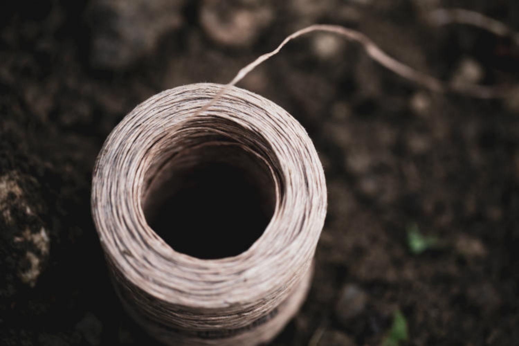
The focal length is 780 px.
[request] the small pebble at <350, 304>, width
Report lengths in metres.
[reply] Roughly 0.01 metres
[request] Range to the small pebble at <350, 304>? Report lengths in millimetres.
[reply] Roughly 268 millimetres
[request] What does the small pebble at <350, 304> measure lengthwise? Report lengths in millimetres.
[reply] Roughly 14 millimetres
